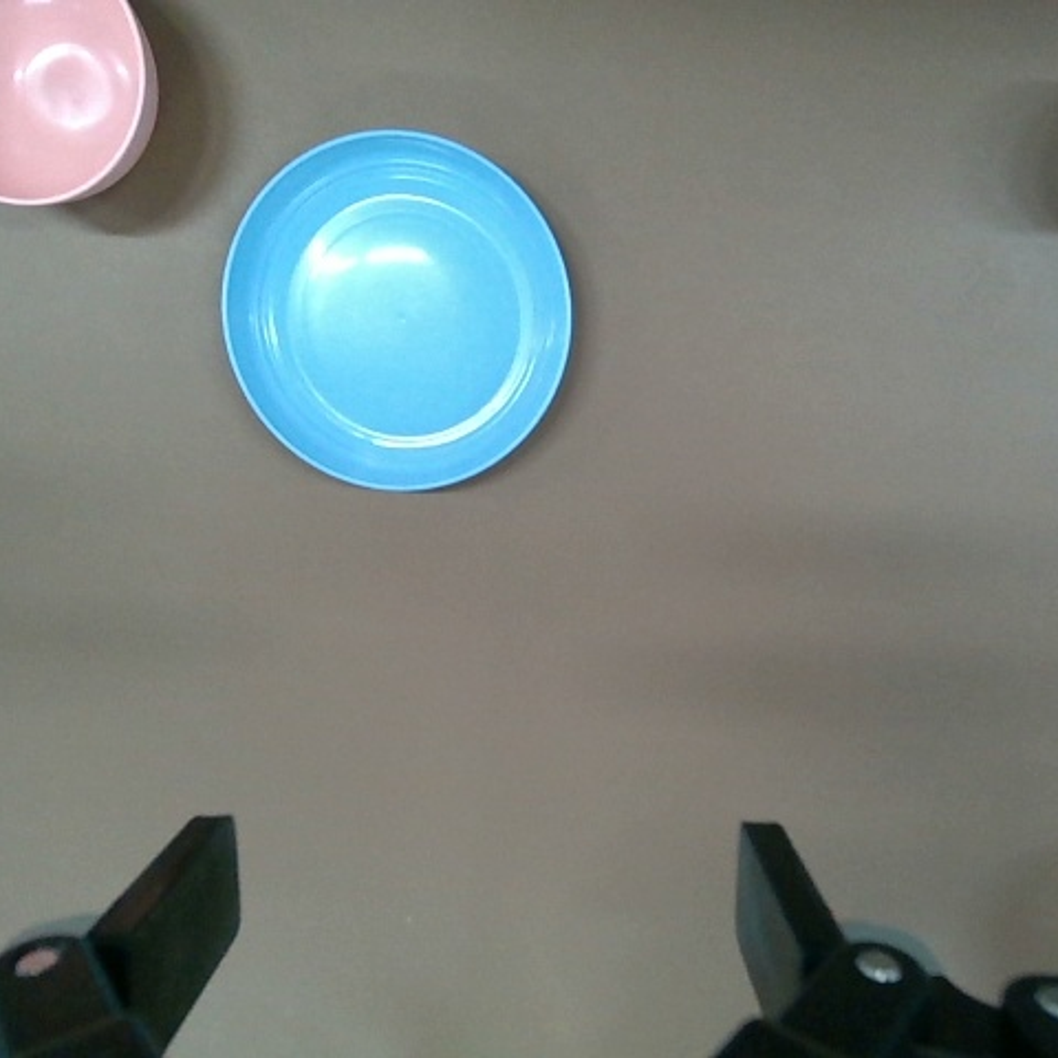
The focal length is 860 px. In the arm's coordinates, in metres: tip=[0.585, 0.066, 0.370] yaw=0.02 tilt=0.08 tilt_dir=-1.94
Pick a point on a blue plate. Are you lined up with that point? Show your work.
Blue plate: pixel (397, 296)
Where the gripper would land: (546, 515)
Gap right in the image ≈ -0.084 m
Gap up in the image ≈ 0.132 m
Image right, in the arm's axes = (cos(yaw), sin(yaw)) = (cos(0.02), sin(0.02)) = (1.000, 0.020)
Image up, in the arm's axes = (-sin(yaw), cos(yaw)) = (-0.020, 1.000)
Move = gap right × image right + gap up × image up = -0.084 × (1.000, 0.020) + 0.132 × (-0.020, 1.000) = (-0.087, 0.130) m
Goal = tip + move = (0.585, 0.066) + (-0.087, 0.130) = (0.498, 0.196) m
Length of the move = √((-0.087)² + 0.130²) = 0.156 m
Lined up (within 0.02 m)? 0.156 ≥ 0.02, so no
